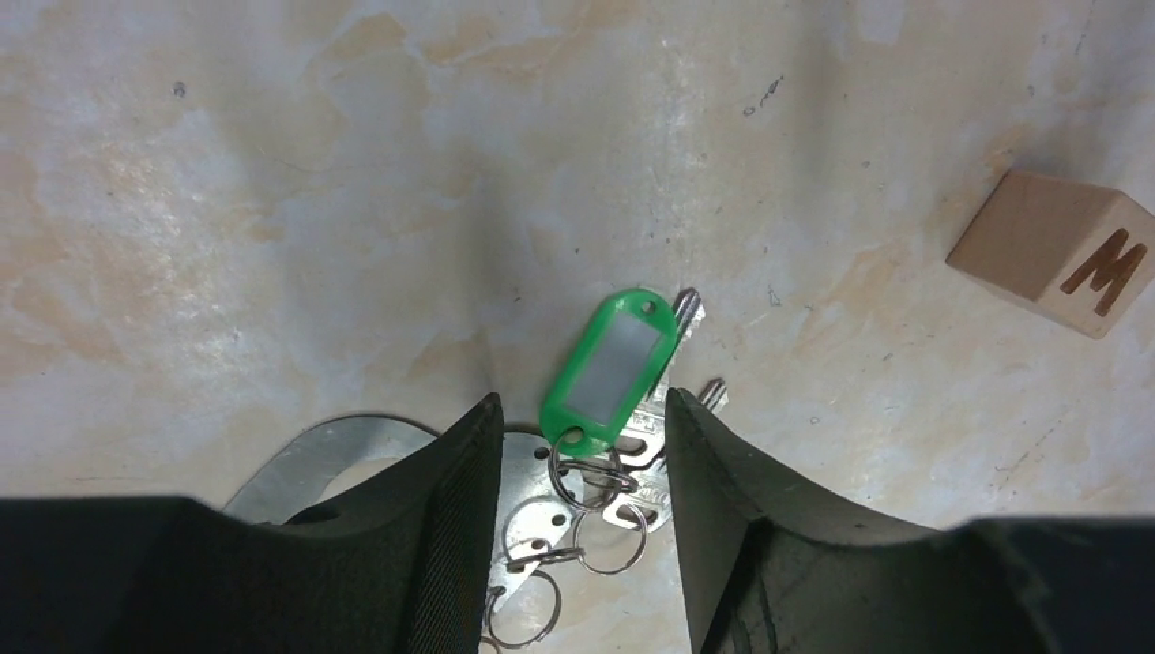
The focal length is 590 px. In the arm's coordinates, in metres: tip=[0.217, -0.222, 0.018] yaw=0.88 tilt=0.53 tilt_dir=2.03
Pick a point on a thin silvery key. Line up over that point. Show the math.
Thin silvery key: pixel (647, 418)
Going straight down, the gripper lands at: (582, 395)
Gap right in the picture ≈ 0.020 m
Gap up in the picture ≈ -0.011 m
Picture right, in the arm's axes = (cos(yaw), sin(yaw)) = (cos(0.88), sin(0.88)) = (0.637, 0.771)
Picture up, in the arm's axes = (-sin(yaw), cos(yaw)) = (-0.771, 0.637)
Move = gap right × picture right + gap up × picture up = 0.020 × (0.637, 0.771) + (-0.011) × (-0.771, 0.637) = (0.021, 0.008) m
New position = tip + move = (0.217, -0.222) + (0.021, 0.008) = (0.238, -0.214) m
Distance to move = √(0.021² + 0.008²) = 0.022 m
Lined up before moving (within 0.02 m)? 0.022 ≥ 0.02, so no
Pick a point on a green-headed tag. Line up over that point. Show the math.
Green-headed tag: pixel (623, 350)
Going straight down, the gripper lands at: (582, 395)
Gap right in the picture ≈ 0.011 m
Gap up in the picture ≈ 0.012 m
Picture right, in the arm's axes = (cos(yaw), sin(yaw)) = (cos(0.88), sin(0.88)) = (0.637, 0.771)
Picture up, in the arm's axes = (-sin(yaw), cos(yaw)) = (-0.771, 0.637)
Move = gap right × picture right + gap up × picture up = 0.011 × (0.637, 0.771) + 0.012 × (-0.771, 0.637) = (-0.002, 0.016) m
New position = tip + move = (0.217, -0.222) + (-0.002, 0.016) = (0.215, -0.206) m
Distance to move = √((-0.002)² + 0.016²) = 0.016 m
Lined up before moving (within 0.02 m)? 0.016 < 0.02, so yes
